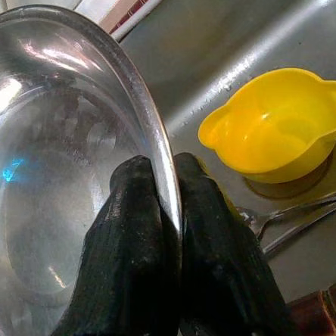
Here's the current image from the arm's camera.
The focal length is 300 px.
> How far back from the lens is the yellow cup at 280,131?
Roughly 29.6 cm
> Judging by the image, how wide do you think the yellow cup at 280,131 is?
Roughly 11.3 cm
